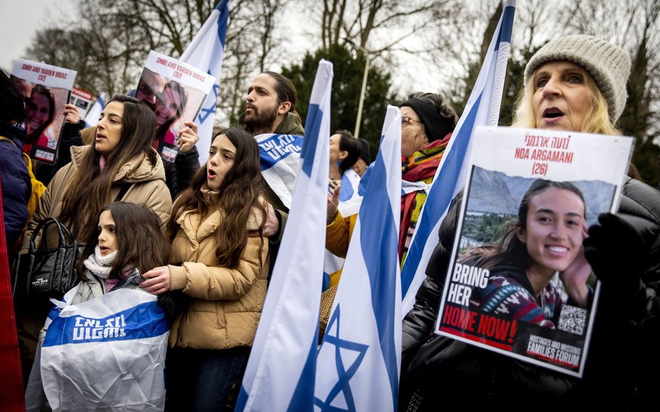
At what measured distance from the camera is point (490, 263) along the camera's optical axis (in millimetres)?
1361

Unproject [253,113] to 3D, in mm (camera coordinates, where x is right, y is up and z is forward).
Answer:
(-509, 617, 3408)

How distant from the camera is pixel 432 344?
61.9 inches

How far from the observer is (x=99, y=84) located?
19229mm

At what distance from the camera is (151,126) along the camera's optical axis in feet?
10.1

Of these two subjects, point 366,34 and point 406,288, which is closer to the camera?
point 406,288

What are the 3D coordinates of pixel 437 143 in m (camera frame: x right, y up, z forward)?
(0.60, 0.35, 2.87)

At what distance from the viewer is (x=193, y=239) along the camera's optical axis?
8.25 feet

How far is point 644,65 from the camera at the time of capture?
49.1 ft

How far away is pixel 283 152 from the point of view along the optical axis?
3.14 meters

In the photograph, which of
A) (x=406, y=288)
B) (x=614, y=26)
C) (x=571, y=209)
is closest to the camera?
(x=571, y=209)

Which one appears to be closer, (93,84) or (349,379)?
(349,379)

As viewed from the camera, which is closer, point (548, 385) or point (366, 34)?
point (548, 385)

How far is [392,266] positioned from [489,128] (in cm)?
67

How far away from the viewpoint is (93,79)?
1896 centimetres

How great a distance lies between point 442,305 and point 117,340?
1.49 meters

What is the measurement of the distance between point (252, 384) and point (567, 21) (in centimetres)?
1614

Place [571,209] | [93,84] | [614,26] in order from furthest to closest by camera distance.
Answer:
[93,84] → [614,26] → [571,209]

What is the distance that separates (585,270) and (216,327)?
1.67 m

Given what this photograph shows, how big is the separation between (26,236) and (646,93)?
57.5 feet

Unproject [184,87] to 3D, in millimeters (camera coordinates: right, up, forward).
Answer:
(-1004, 816, 3540)

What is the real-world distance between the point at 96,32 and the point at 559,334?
1841cm

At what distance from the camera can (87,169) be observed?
291cm
